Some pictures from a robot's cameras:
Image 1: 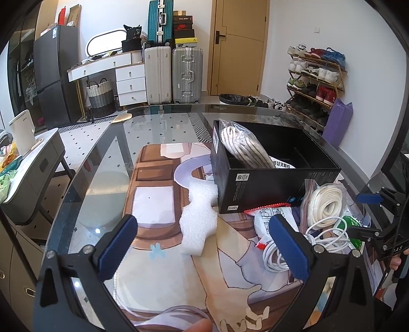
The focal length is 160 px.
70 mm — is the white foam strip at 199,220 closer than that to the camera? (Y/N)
N
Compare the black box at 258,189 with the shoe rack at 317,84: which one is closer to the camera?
The black box
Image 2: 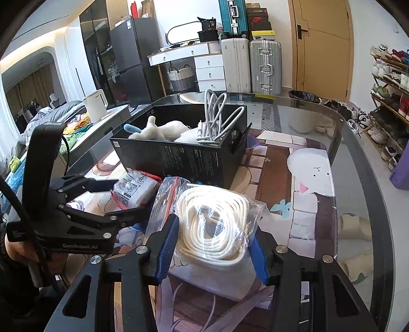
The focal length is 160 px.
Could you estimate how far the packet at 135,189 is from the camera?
191 mm
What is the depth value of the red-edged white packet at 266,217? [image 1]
161 mm
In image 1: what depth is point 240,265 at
140 mm
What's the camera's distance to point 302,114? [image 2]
399 mm
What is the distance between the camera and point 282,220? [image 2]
157 mm
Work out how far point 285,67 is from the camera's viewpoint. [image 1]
1620 mm
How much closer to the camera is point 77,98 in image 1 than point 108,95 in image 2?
1032 mm
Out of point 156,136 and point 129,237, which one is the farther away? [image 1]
Point 156,136
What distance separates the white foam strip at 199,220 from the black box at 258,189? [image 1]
72 mm
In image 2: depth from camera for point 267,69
1422 mm
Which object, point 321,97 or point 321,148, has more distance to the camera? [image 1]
Point 321,97
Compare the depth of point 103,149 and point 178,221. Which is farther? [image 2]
Point 103,149
